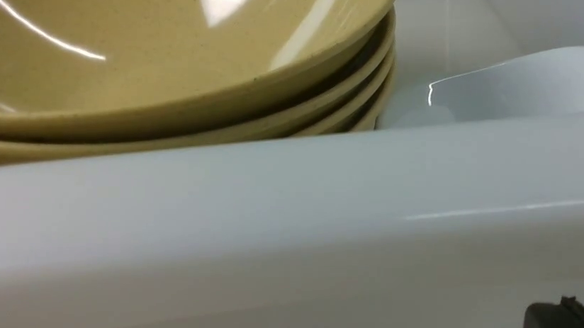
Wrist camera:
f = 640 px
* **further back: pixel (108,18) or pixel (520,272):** Pixel (108,18).
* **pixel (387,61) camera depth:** 235 mm.
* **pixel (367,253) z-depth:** 113 mm.
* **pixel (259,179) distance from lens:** 119 mm.
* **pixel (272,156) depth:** 124 mm.
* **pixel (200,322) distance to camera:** 124 mm.
